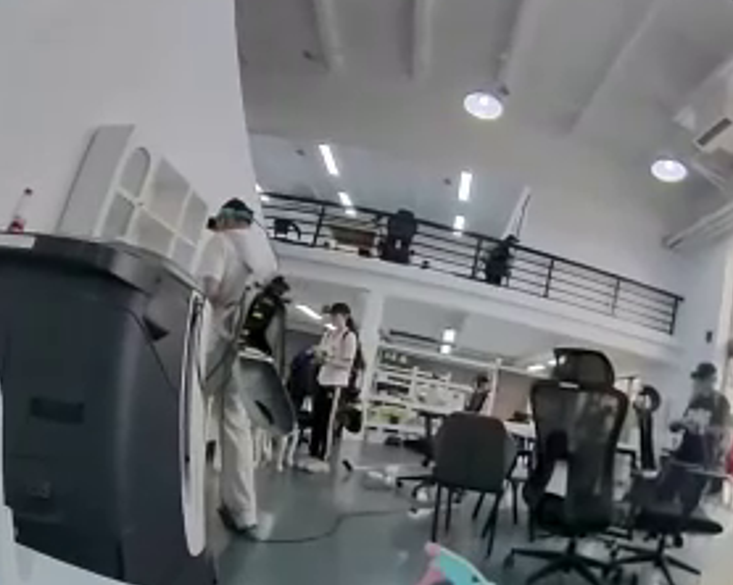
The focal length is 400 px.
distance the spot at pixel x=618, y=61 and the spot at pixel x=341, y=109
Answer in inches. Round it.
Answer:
Around 155 in.
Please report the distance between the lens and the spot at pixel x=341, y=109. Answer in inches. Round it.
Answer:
Looks like 257 in.
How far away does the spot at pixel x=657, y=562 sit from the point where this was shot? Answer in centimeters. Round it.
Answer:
It's 144 cm away.
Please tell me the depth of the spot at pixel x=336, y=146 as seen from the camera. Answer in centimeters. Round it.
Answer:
672 cm.
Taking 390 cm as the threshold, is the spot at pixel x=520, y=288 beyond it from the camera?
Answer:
Yes.
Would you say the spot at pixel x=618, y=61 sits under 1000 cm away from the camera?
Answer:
Yes.
